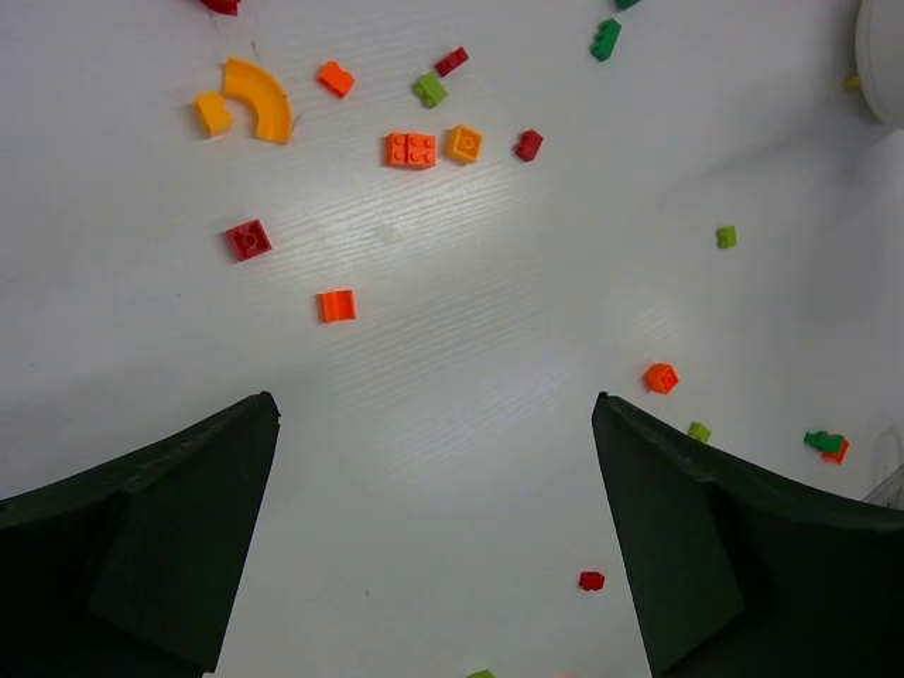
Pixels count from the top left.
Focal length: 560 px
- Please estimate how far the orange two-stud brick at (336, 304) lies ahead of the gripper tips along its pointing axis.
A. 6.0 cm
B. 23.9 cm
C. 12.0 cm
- C
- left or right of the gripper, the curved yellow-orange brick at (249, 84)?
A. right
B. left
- B
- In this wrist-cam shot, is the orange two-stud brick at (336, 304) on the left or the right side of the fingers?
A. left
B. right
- A
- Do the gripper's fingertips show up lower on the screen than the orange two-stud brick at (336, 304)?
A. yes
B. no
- A
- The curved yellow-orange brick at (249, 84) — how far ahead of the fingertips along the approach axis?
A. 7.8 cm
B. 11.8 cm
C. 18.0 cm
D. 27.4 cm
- C
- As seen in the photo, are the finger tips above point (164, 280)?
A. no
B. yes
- A
